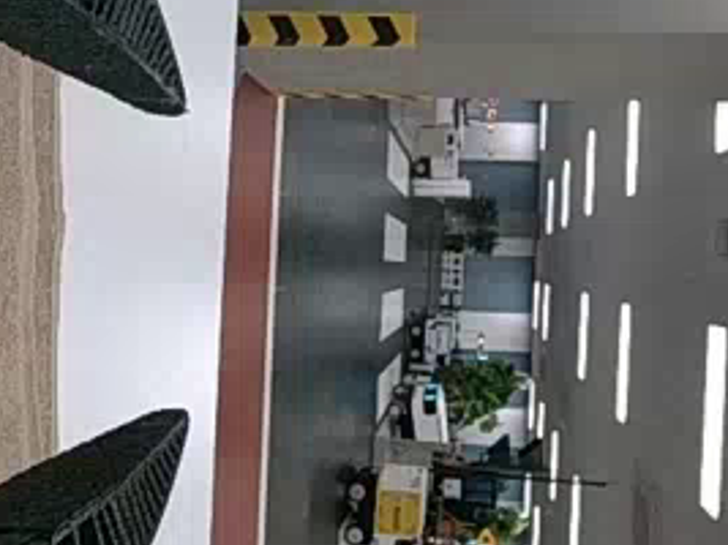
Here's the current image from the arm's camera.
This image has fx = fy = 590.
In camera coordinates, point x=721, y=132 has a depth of 3.77 m.
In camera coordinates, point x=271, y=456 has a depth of 3.30 m.
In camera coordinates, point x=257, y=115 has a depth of 2.89 m.
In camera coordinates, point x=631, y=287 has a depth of 6.04 m.
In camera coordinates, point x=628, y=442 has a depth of 5.86 m.
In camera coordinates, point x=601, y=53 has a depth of 2.15 m.
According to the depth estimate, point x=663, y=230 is 5.07 m from the camera.
